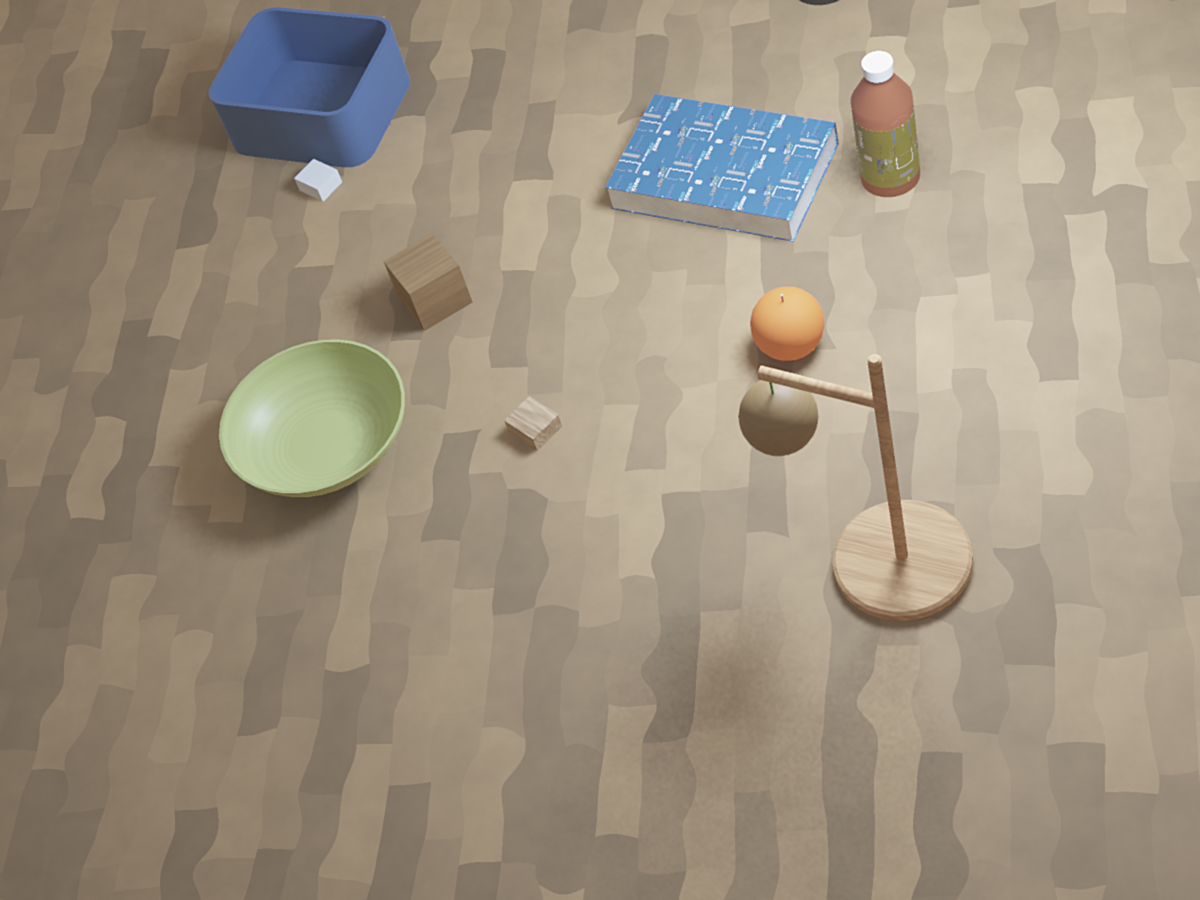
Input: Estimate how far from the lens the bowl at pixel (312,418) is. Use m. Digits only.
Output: 2.14
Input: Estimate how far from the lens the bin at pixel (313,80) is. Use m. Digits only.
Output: 2.46
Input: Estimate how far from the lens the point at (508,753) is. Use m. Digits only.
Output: 1.87
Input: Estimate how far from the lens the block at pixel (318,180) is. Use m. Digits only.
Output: 2.33
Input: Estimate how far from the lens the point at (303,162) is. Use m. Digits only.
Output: 2.38
